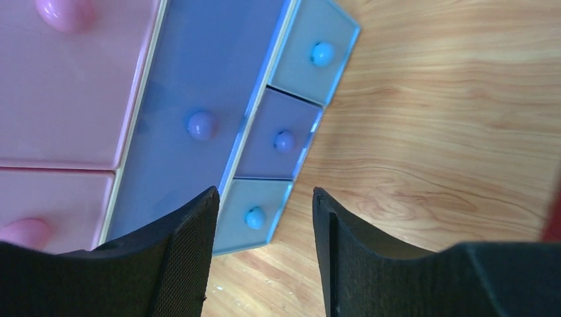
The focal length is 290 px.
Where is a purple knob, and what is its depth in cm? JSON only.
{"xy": [285, 141], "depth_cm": 23.7}
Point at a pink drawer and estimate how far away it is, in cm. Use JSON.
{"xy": [53, 201], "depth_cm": 14.7}
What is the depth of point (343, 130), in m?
0.249
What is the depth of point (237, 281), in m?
0.325
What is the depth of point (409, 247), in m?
0.071
